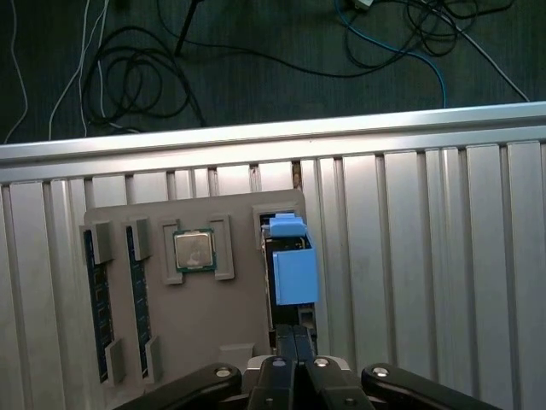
Wider than 0.01 metres? I mean the processor chip. (Y/N)
Y
